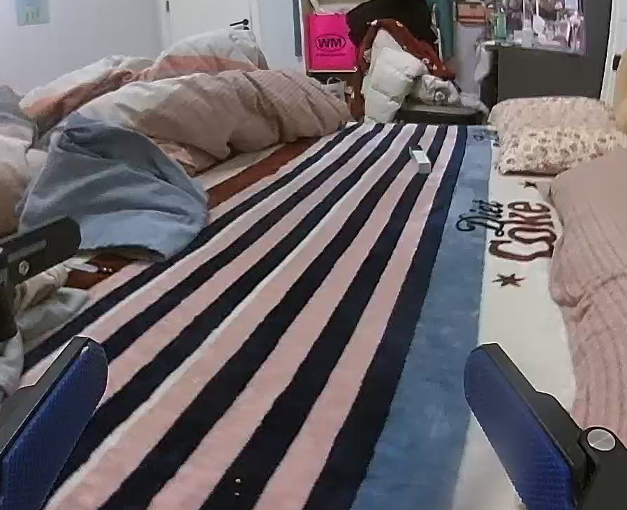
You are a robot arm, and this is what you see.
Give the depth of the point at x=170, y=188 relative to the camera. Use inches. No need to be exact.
26 inches
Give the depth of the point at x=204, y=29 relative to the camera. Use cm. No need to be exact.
319 centimeters
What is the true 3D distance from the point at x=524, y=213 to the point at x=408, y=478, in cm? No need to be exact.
54 centimeters
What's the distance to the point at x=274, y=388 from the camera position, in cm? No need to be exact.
37 centimeters
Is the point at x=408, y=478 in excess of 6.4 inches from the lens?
yes
